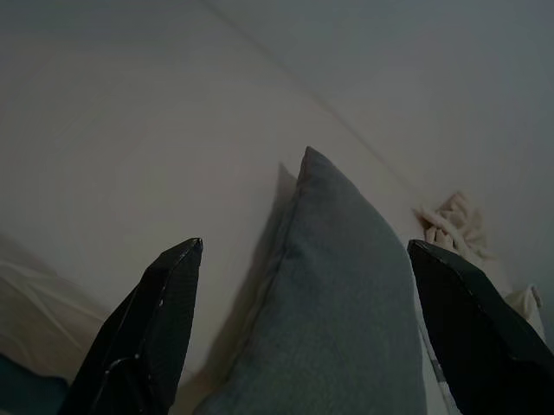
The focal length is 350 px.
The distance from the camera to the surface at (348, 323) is 33.4 centimetres.
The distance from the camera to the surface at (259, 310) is 32.7 centimetres.
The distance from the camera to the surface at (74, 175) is 37.9 centimetres.
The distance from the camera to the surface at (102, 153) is 41.5 centimetres.
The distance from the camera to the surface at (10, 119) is 37.7 centimetres.
